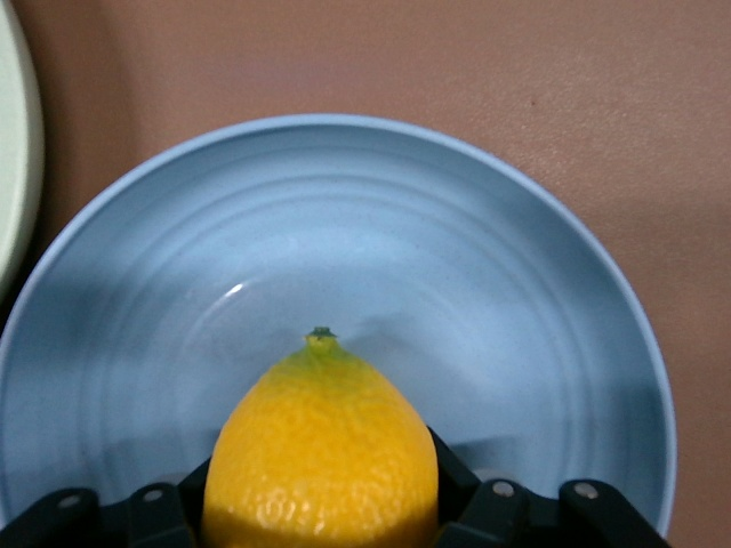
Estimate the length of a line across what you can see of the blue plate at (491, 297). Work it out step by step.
True span: about 17.6 cm
Edges: (9, 319), (650, 327)
Apparent span = sqrt((650 - 9)^2 + (327 - 319)^2) = 641 px
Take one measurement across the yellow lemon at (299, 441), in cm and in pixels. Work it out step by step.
True span: about 5.3 cm
Edges: (217, 441), (432, 441)
Apparent span = 432 - 217 = 215 px
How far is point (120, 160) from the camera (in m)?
0.145
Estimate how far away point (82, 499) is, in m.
0.104
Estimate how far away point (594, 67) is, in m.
0.139
